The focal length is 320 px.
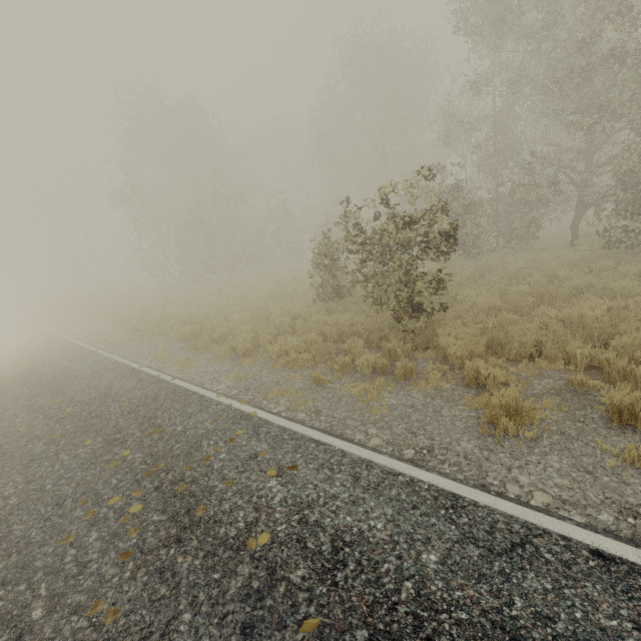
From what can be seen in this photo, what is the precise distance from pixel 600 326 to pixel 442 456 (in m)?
5.11

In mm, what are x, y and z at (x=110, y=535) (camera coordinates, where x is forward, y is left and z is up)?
(3514, 2300, -2355)

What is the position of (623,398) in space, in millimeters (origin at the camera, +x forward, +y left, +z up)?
(4121, -3896, -998)

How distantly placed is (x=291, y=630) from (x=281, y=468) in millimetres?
1815

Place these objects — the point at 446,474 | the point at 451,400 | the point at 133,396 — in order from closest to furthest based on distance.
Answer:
the point at 446,474 < the point at 451,400 < the point at 133,396

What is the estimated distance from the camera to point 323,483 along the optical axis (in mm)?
3818

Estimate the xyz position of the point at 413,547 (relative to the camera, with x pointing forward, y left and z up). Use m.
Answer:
(2.91, -0.84, -2.06)

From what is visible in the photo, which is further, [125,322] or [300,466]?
[125,322]

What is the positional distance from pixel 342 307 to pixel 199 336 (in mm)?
4680

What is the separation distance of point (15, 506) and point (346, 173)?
33589 millimetres

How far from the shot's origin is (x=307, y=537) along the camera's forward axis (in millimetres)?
3154

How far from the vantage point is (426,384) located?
5.77m

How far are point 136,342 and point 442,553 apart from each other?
1246 centimetres

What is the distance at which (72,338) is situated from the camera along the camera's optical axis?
14.3 metres

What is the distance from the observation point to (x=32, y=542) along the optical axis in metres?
3.59

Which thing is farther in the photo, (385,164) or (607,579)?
(385,164)

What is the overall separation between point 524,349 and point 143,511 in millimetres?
6992

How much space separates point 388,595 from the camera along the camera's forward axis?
2.56m

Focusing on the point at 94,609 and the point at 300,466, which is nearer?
the point at 94,609

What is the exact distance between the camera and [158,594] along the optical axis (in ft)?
9.27

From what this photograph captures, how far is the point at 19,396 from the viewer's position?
8.02m

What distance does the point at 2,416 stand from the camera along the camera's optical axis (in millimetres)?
7008

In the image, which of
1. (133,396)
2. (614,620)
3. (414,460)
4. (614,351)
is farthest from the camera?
(133,396)
